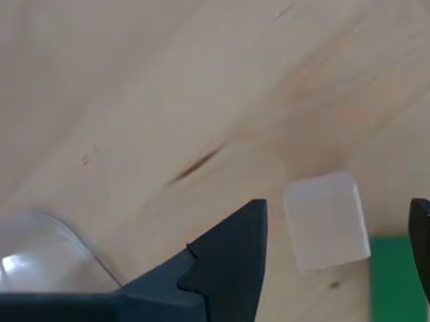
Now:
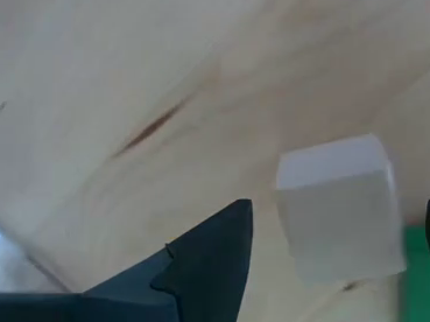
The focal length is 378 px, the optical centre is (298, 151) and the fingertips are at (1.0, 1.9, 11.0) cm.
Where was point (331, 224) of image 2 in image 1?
[318, 227]
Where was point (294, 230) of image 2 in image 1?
[293, 230]
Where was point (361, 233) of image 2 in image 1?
[338, 234]
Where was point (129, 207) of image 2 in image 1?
[176, 221]
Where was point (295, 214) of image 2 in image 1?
[294, 219]
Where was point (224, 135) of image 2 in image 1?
[246, 170]
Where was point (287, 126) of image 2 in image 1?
[289, 164]
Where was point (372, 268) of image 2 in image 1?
[346, 254]
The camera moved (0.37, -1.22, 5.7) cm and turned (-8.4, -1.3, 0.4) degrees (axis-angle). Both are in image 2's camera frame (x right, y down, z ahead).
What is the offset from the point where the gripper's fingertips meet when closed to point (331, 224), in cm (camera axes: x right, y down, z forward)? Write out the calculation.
Same point in image 1: (318, 227)
Lens distortion: small
With the camera's turn undone = (318, 227) rotated by (8.4, 1.3, -0.4) degrees = (327, 170)
Shift in y = 170 - 224 = -54 px
Pixels from centre = 170 - 151 = 19 px
Depth = (focal length · move down - pixels from centre · move ahead) / shift = (378 · (-1.22) - 19 · 5.7) / (-54) = (-461.16 - 108.3) / (-54) = -569.46 / (-54) = 10.5 cm
Right of the camera = (x - centre x) · depth / focal length = (331 - 298) · 10.5 / 378 = 0.9 cm
Down from the camera = (y - centre y) · depth / focal length = (224 - 151) · 10.5 / 378 = 2.0 cm
From the fingertips = (right, down, depth) - fingertips = (0.9, 2.0, 10.5) - (1.0, 1.9, 11.0) = (-0.1, 0.1, -0.5) cm
If I closed now, would that point be between the fingertips? yes
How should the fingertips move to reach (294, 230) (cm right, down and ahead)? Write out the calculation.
Same point in image 1: (293, 230)
Lens distortion: small
With the camera's turn undone = (293, 230) rotated by (8.4, 1.3, -0.4) degrees = (302, 173)
Shift in y = 173 - 230 = -57 px
Pixels from centre = 173 - 151 = 22 px
Depth = (focal length · move down - pixels from centre · move ahead) / shift = (378 · (-1.22) - 22 · 5.7) / (-57) = (-461.16 - 125.4) / (-57) = -586.56 / (-57) = 10.3 cm
Right of the camera = (x - centre x) · depth / focal length = (294 - 298) · 10.3 / 378 = -0.1 cm
Down from the camera = (y - centre y) · depth / focal length = (230 - 151) · 10.3 / 378 = 2.2 cm
From the fingertips = (right, down, depth) - fingertips = (-0.1, 2.2, 10.3) - (1.0, 1.9, 11.0) = (-1.1, 0.3, -0.7) cm
If I closed now, would that point be between the fingertips? yes
